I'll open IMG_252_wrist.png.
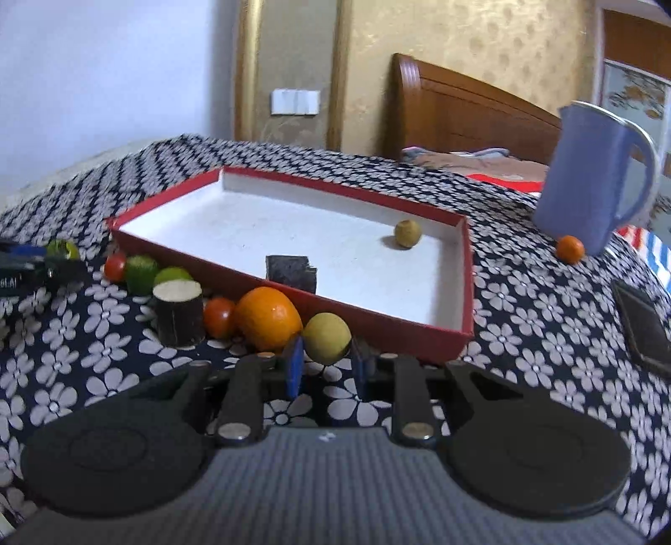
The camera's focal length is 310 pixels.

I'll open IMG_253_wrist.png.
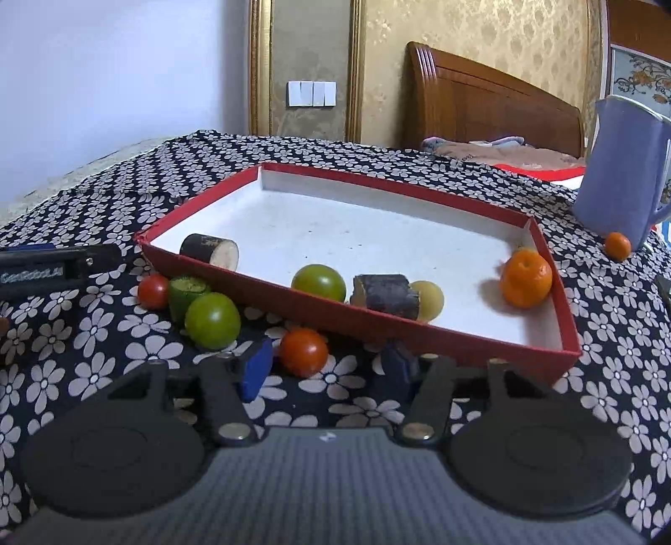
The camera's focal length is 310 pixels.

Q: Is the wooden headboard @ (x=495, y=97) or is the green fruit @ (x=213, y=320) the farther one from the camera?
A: The wooden headboard is further.
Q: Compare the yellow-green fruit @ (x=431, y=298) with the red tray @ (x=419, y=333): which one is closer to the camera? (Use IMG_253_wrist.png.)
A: That would be the red tray.
